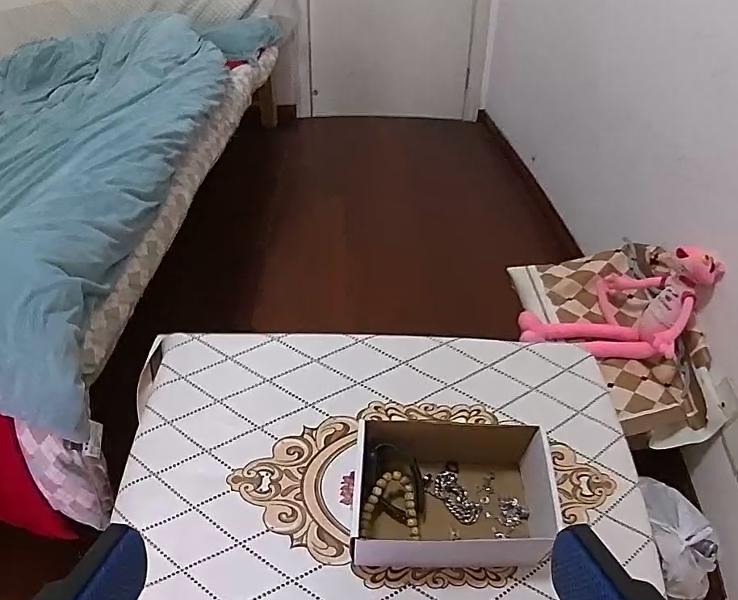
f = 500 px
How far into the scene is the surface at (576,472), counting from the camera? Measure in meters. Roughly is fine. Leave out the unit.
0.49

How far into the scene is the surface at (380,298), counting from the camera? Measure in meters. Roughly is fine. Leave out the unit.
1.40

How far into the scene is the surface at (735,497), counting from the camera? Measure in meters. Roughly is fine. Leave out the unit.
0.70

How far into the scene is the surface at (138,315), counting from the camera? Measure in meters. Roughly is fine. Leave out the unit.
1.31

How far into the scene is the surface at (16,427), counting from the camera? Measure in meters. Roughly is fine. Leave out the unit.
0.50

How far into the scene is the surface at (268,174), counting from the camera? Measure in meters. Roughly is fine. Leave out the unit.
1.97

